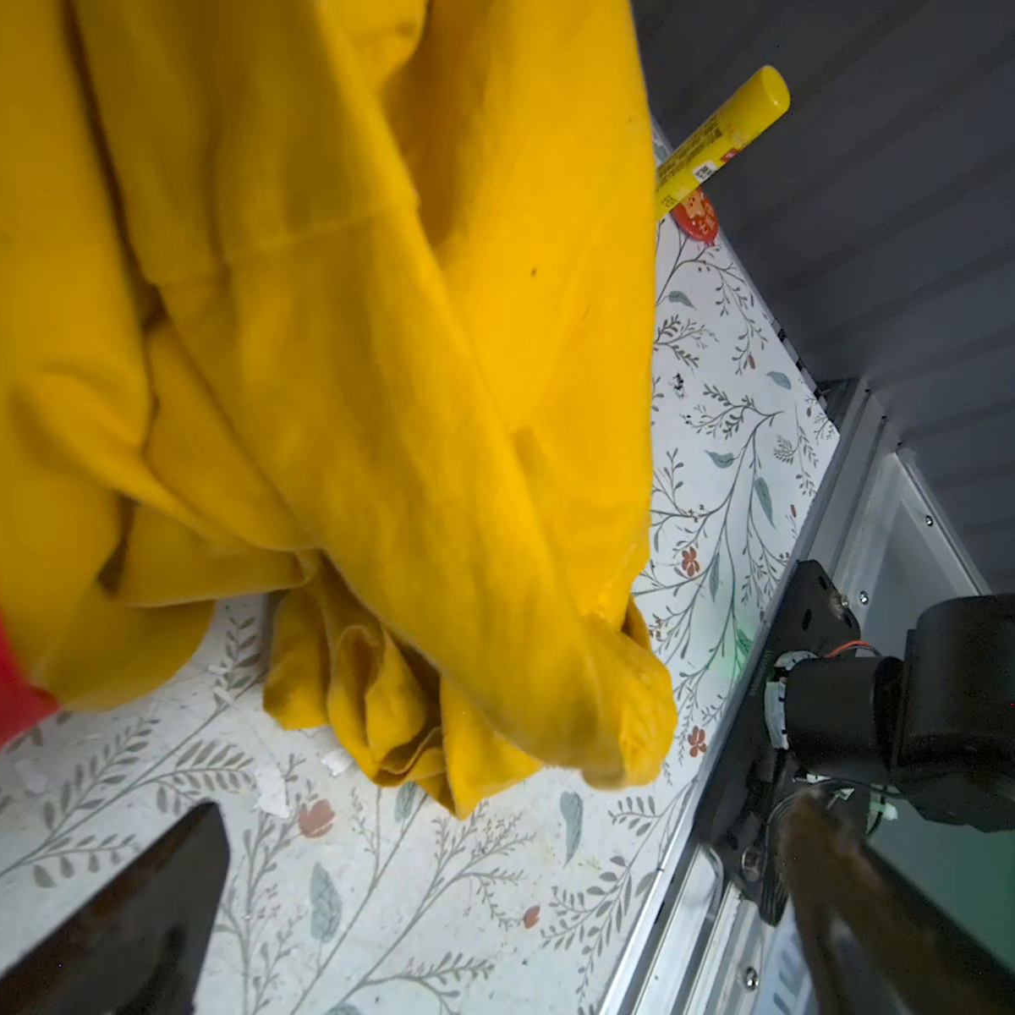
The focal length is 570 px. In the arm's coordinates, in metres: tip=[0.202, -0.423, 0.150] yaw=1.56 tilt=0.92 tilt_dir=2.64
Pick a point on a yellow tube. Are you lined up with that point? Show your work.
Yellow tube: at (719, 139)
Going straight down, the gripper lands at: (299, 766)
Error right in the image ≈ 0.183 m
Error up in the image ≈ 0.305 m
Image right, in the arm's axes = (cos(yaw), sin(yaw)) = (cos(1.56), sin(1.56)) = (0.011, 1.000)
Image up, in the arm's axes = (-sin(yaw), cos(yaw)) = (-1.000, 0.011)
Move = error right · image right + error up · image up = 0.183 · (0.011, 1.000) + 0.305 · (-1.000, 0.011) = (-0.303, 0.186) m
Goal = tip + move = (0.202, -0.423) + (-0.303, 0.186) = (-0.101, -0.237) m
Length of the move = √((-0.303)² + 0.186²) = 0.356 m
Lined up (within 0.02 m)? 0.356 ≥ 0.02, so no
